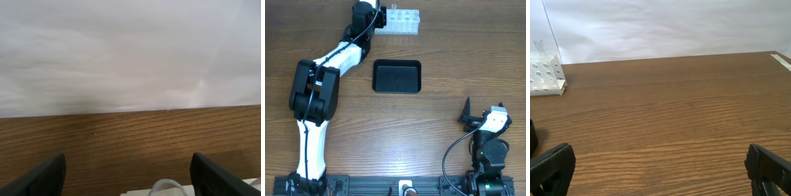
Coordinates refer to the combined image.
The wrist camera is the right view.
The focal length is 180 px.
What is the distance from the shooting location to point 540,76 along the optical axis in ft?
1.308

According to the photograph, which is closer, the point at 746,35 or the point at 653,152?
the point at 653,152

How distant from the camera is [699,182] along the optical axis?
248 mm

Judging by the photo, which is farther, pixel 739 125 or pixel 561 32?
pixel 561 32

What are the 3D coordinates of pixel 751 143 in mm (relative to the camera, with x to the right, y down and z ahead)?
(159, 79, 308)

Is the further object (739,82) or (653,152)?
(739,82)

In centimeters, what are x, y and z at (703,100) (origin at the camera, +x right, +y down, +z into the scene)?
(9.9, 0.6, 41.1)

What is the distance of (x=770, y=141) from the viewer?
1.018 feet

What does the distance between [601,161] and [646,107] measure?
0.496 ft

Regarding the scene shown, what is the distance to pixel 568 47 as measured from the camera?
1.823ft

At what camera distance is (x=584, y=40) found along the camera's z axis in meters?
0.551

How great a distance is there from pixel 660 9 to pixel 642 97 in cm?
29.5

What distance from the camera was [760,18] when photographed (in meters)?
0.604

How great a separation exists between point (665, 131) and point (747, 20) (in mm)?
511

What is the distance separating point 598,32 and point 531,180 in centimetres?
54.9

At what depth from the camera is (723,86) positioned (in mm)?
464

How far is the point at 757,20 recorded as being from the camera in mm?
608

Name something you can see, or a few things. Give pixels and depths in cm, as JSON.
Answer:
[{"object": "white wall", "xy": [676, 27], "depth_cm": 57.6}]
